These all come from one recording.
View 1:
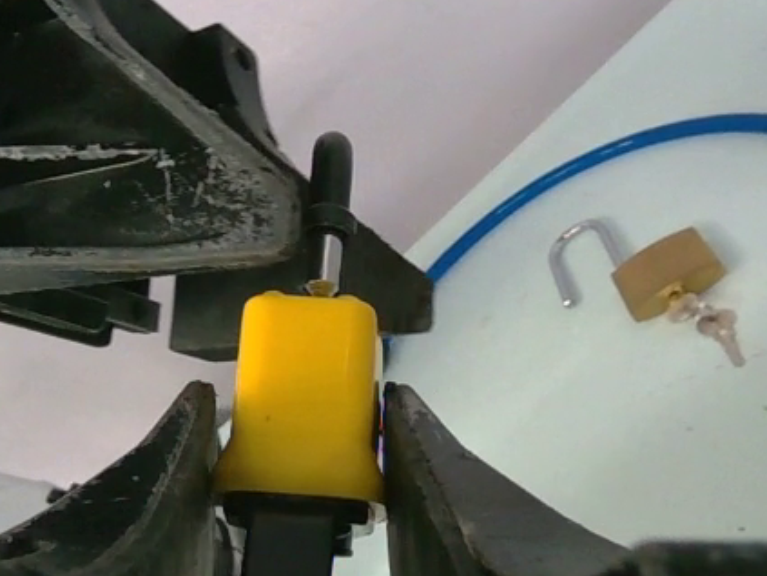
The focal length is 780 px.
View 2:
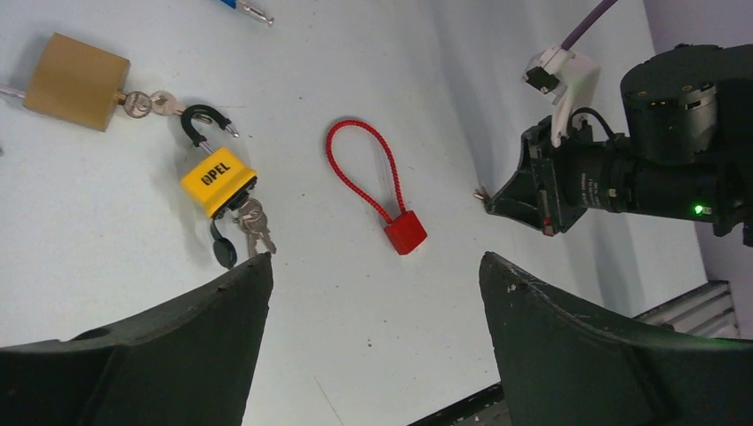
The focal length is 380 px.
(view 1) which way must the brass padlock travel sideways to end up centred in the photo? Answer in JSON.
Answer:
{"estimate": "left"}
